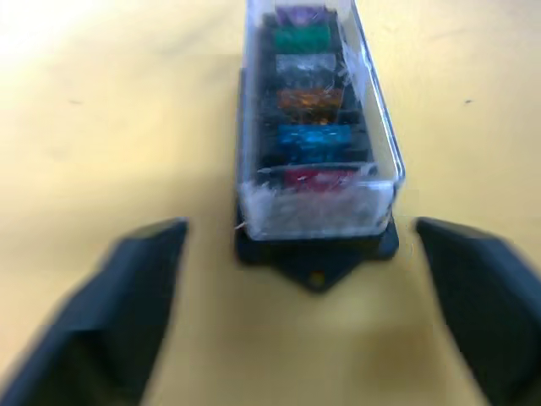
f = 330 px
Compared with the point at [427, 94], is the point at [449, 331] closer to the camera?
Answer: yes
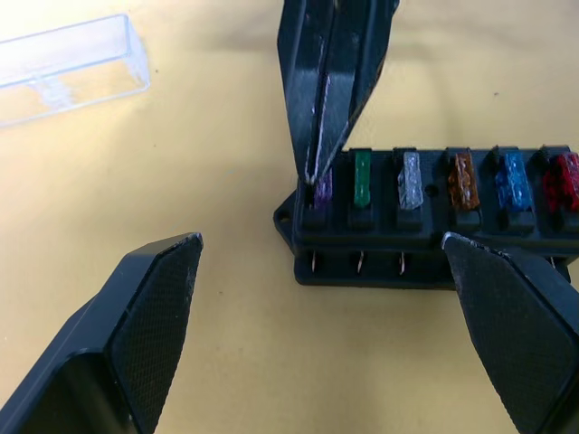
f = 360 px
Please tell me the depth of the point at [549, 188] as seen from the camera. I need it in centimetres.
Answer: 11.1
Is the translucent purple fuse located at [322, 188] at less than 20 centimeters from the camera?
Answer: yes
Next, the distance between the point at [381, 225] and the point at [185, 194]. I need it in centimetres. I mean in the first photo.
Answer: 7.1
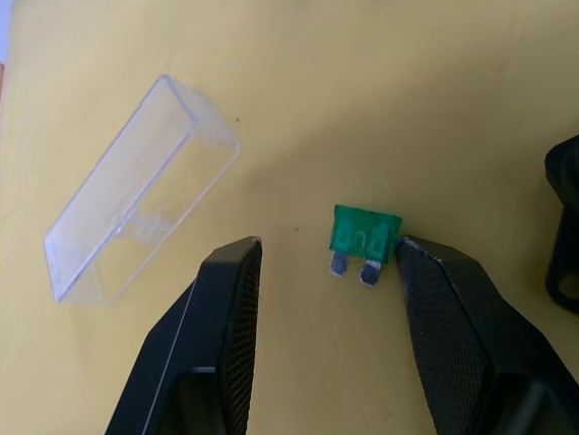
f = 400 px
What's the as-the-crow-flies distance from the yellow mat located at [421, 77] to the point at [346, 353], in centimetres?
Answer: 7.6
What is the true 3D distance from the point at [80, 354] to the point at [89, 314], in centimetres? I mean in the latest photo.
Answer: 1.7
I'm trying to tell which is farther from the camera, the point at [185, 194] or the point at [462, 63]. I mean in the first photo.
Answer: point at [462, 63]
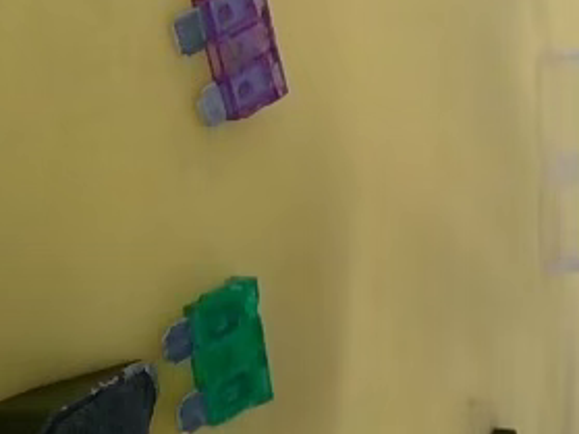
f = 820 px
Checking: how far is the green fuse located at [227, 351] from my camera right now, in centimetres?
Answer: 11.3
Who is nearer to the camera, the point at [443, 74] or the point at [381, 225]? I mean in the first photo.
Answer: point at [381, 225]
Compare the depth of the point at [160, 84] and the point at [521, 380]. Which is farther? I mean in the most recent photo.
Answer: point at [521, 380]
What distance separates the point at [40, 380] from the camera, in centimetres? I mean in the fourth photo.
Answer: 8.6
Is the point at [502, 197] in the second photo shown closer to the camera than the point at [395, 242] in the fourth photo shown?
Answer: yes
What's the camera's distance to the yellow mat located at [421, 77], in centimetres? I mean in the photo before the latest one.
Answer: 10.9
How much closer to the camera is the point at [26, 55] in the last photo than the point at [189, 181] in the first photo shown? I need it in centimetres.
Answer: 4.0
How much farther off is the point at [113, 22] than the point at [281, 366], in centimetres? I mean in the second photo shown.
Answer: 9.7
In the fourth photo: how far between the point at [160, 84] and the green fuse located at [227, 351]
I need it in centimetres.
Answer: 3.7
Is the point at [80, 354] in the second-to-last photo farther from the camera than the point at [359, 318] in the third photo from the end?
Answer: yes
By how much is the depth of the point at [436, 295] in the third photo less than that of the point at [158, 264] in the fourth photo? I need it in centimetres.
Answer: 3.3
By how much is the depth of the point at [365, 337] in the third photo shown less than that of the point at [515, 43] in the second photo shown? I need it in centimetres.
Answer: 8.4
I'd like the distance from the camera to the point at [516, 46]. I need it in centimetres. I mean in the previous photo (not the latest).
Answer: 9.6
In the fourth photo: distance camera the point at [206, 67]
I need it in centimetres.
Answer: 11.6
